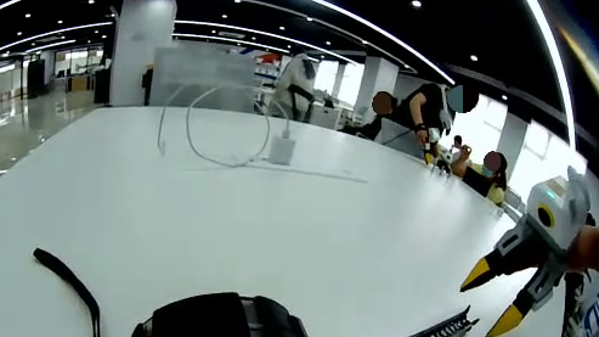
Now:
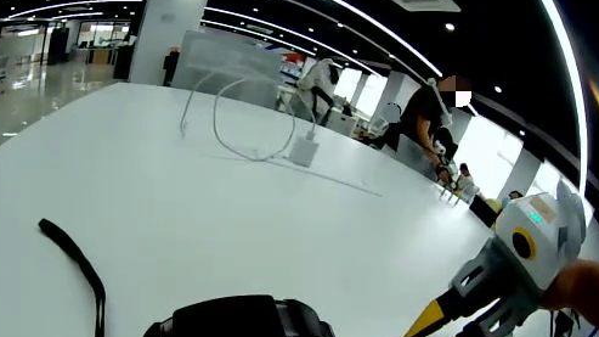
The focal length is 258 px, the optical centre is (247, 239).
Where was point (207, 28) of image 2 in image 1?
[179, 41]
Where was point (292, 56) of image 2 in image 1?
[267, 57]
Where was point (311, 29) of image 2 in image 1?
[282, 27]
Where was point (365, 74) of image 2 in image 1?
[342, 64]
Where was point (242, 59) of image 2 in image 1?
[215, 67]
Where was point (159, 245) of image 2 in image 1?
[146, 259]
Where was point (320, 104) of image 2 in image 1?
[299, 100]
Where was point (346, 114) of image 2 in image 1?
[329, 107]
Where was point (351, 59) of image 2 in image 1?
[326, 50]
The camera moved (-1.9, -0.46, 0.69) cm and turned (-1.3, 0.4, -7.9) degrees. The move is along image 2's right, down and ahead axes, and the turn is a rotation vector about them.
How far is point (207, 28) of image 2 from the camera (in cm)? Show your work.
Match in image 1: (179, 41)
Lens distortion: too large to triangulate
Depth by eye ≈ 459.8 cm
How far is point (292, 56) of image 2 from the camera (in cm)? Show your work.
Match in image 1: (267, 57)
Lens distortion: too large to triangulate
Depth by eye ≈ 488.8 cm
